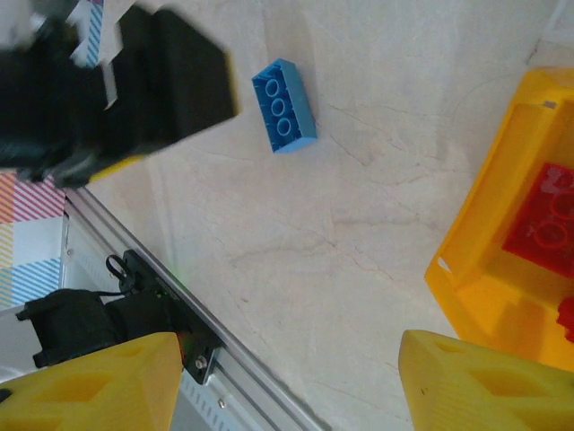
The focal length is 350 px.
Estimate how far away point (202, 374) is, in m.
0.397
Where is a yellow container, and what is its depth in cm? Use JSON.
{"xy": [499, 298], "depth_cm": 18.8}
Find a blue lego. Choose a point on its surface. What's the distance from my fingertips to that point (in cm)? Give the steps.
Where the fingertips would meet: pixel (288, 349), depth ≈ 9.3 cm
Blue lego: pixel (282, 98), depth ≈ 26.9 cm
Ahead = object depth - fingertip depth = 26.9 - 9.3 = 17.6 cm
Right of the fingertips ≈ -0.2 cm
Down from the fingertips ≈ -12.6 cm
Total distance = √(ahead² + right² + down²) = √(17.6² + (-0.2)² + (-12.6)²) = 21.6 cm
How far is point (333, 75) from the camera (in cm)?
26.1
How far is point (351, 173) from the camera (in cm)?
26.2
